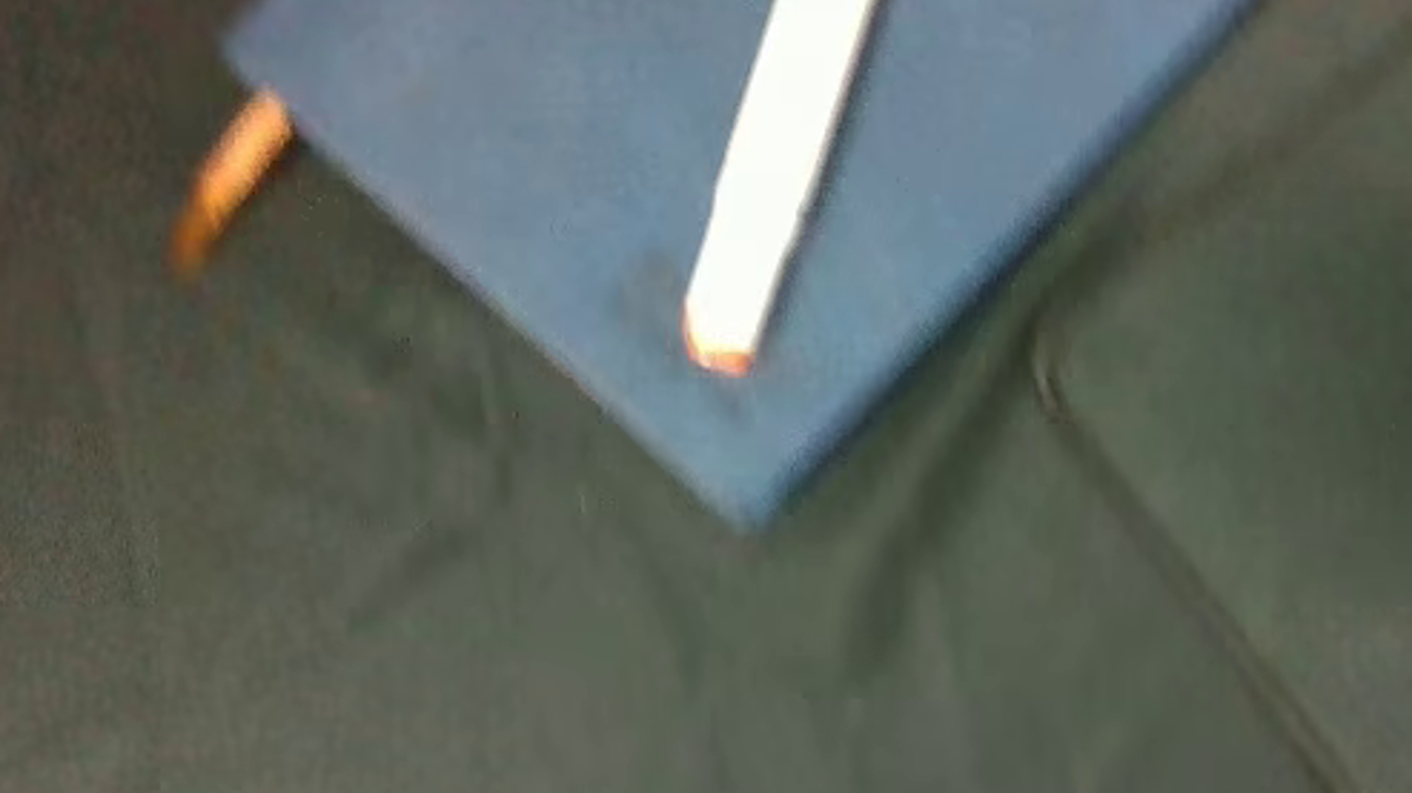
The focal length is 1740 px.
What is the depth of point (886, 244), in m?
0.376
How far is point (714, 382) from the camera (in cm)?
38.1
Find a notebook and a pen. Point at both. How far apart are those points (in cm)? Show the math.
Notebook: at (525, 75), depth: about 38.0 cm
Pen: at (800, 115), depth: about 36.6 cm
Offset in the image plane: about 6.2 cm
Depth offset = 38.0 - 36.6 = 1.4 cm
Straight-line distance = sqrt(offset in the image plane^2 + depth offset^2) = sqrt(6.2^2 + 1.4^2) = 6.4 cm
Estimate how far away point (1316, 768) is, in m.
0.389
